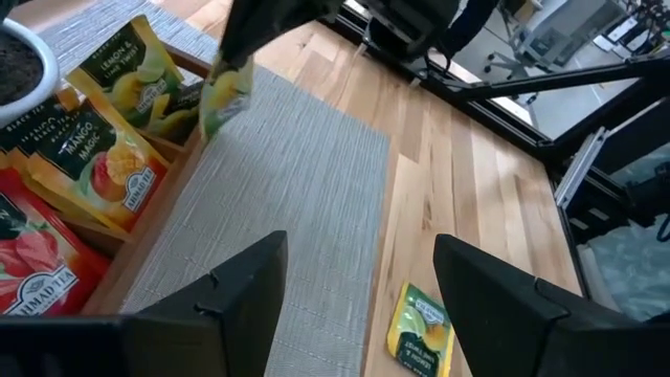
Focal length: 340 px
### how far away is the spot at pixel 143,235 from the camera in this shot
8.5 in

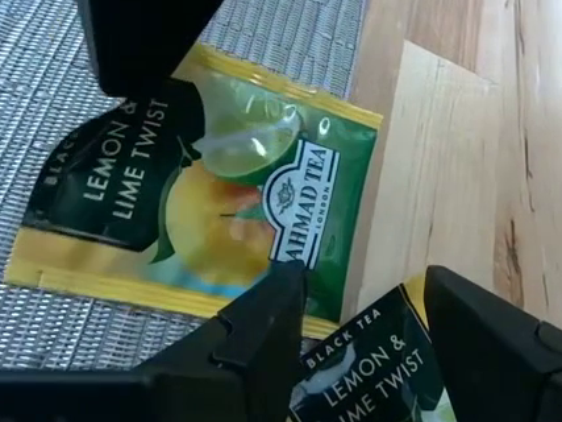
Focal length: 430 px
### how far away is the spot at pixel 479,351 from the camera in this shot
2.9 in

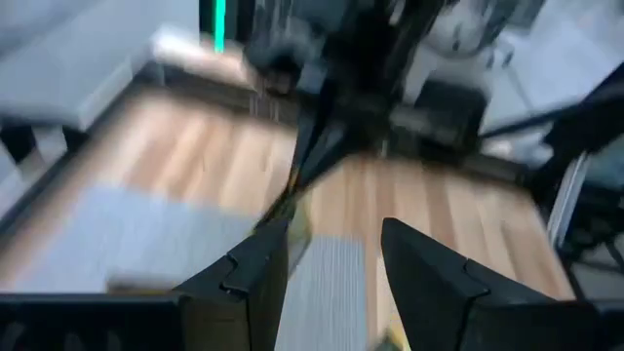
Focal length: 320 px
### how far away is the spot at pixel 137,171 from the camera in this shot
15.9 in

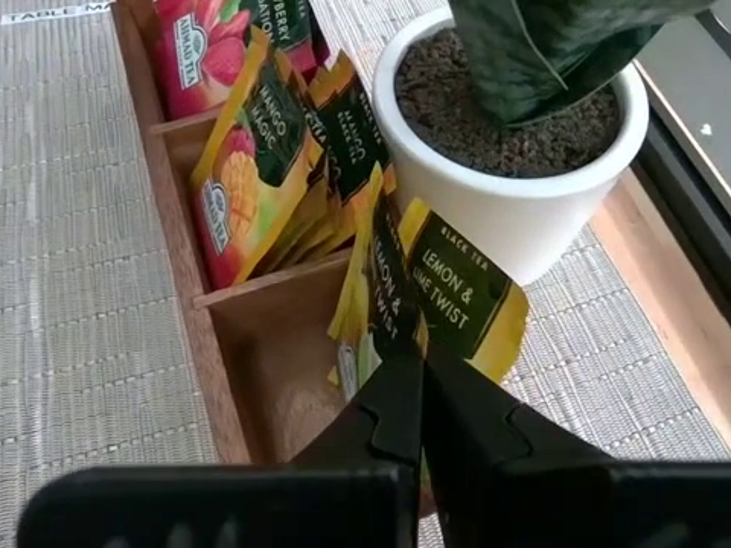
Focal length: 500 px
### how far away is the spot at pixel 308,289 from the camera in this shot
6.7 in

